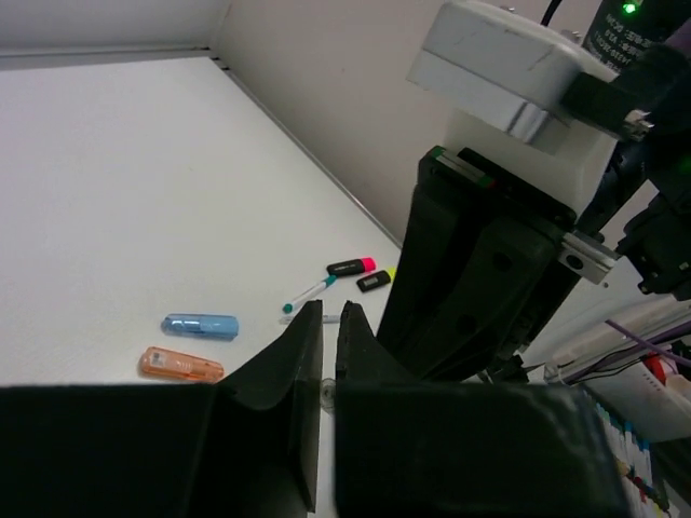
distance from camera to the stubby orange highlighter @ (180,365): 43.8 centimeters
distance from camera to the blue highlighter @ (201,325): 47.9 centimeters
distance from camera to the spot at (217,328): 48.9 centimeters
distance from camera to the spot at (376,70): 82.4 centimeters
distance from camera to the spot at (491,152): 15.5 centimeters
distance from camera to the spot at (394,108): 84.5 centimeters
